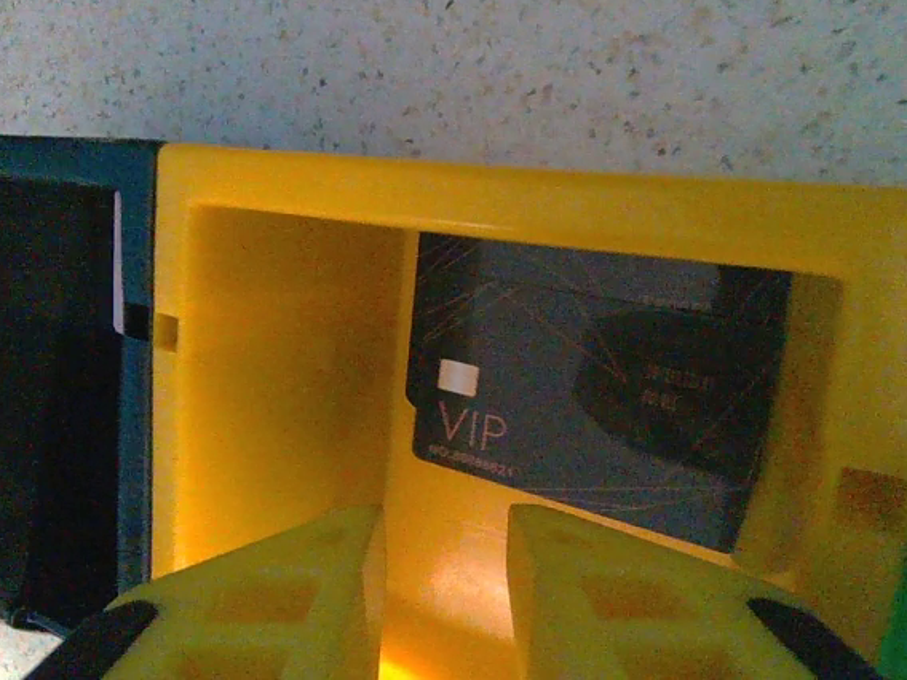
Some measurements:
**Which side would I find the dark card located at (562,377) on relative to my fingers, left or right?**
Right.

**how far do I still have to push forward to be even with the dark card located at (562,377)**
6.4 centimeters.

